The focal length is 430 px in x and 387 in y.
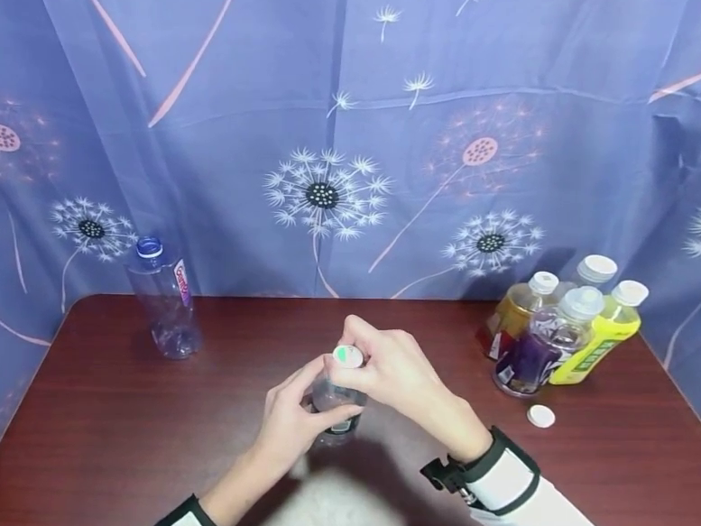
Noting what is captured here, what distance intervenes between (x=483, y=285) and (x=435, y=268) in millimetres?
101

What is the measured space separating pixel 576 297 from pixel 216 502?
1.558 feet

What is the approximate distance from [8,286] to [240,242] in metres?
0.347

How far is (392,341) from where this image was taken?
0.435 metres

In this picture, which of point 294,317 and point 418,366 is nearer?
point 418,366

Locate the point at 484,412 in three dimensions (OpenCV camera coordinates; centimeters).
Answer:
(19.4, 24.6, 67.6)

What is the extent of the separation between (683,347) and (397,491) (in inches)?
19.44

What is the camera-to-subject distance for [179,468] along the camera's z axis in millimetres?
543

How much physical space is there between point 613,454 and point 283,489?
1.447 ft

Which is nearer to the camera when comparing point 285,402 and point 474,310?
point 285,402

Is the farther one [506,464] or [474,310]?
[474,310]

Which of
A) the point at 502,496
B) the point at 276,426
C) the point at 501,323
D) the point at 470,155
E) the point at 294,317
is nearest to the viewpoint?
the point at 502,496

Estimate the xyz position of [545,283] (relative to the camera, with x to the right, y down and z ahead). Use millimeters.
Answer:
(255, 31, 628)

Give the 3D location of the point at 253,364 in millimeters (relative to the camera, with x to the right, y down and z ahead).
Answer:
(-159, 186, 687)

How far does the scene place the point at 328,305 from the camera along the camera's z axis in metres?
0.825

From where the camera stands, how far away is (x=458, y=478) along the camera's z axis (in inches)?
16.24

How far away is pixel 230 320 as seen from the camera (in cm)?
75.1

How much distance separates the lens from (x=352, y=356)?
1.489ft

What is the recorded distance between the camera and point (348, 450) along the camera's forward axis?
591mm

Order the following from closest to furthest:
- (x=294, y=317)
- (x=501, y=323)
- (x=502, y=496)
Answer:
1. (x=502, y=496)
2. (x=501, y=323)
3. (x=294, y=317)

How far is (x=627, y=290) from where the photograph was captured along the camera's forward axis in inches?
22.85

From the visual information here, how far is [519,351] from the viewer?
64.2 centimetres

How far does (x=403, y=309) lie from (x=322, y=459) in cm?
33.7
